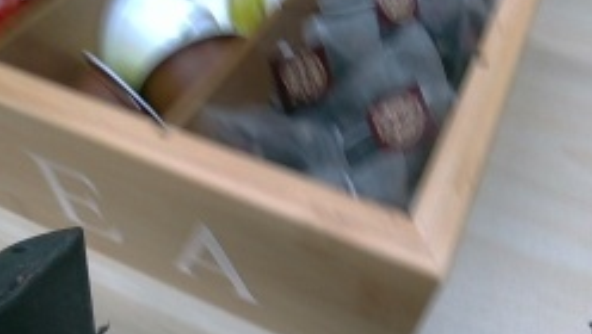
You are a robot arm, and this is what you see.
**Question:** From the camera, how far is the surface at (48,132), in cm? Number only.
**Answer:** 14.4

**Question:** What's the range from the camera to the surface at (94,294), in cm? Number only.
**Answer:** 18.2

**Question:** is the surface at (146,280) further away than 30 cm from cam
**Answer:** no

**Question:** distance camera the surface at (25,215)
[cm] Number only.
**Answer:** 20.2

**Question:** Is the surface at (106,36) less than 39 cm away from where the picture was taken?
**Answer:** yes

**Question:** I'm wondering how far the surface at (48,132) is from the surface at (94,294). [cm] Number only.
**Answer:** 6.7

